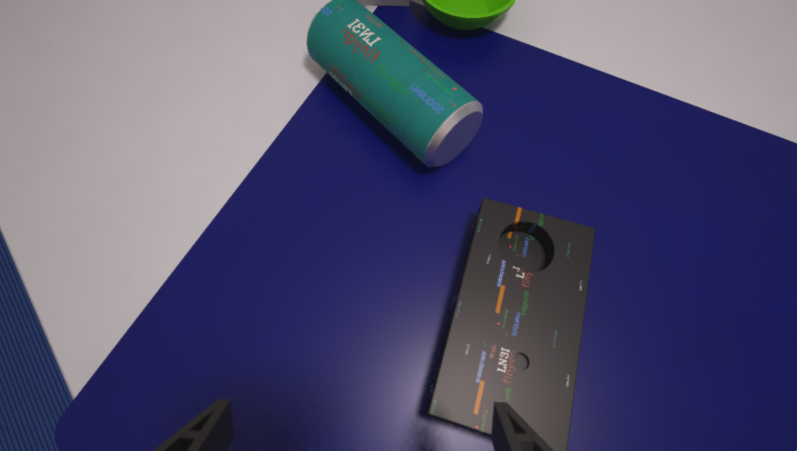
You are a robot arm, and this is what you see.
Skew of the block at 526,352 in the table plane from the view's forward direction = 16°
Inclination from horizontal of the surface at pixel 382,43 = 0°
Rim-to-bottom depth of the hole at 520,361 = 4mm
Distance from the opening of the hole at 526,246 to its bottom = 15mm
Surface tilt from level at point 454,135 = 90°
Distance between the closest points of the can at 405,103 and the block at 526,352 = 41mm
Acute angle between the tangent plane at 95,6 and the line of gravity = 90°
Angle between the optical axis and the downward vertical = 24°
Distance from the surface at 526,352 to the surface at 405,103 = 162mm
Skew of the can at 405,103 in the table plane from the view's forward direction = 43°
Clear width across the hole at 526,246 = 32mm
